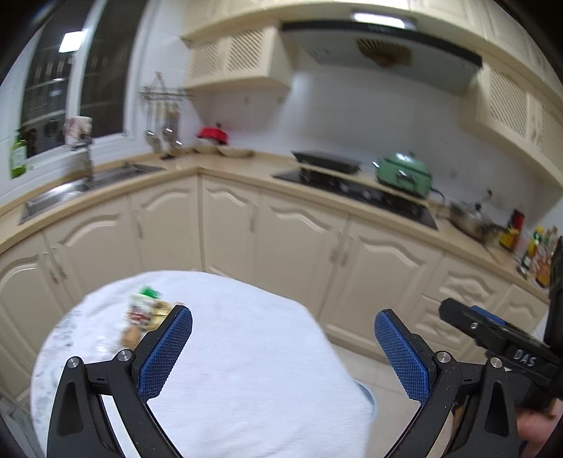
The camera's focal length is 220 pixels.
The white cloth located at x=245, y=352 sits 13.3 inches from the camera.
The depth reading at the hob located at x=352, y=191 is 38.4 inches.
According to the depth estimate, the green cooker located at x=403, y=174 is 31.7 inches from the camera.
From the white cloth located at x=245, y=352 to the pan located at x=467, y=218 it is 41.4 inches.
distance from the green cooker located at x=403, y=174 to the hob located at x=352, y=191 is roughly 9.8 inches
